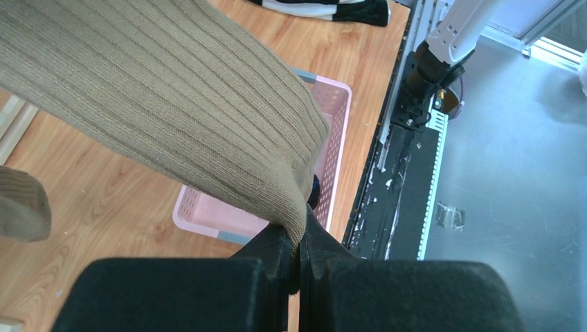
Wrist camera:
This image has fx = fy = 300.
Which vertical line of a 3x3 composition grid lies farther from the tan sock @ [147, 70]: right or left?
A) left
B) right

B

Which way should the wrist camera pan, left or right, to push the tan sock @ [147, 70] out of the image soonest?
A) left
B) right

B

To centre the pink basket @ [204, 216] by extending the frame, which side should I extend, left or right?
A) right
B) left

B

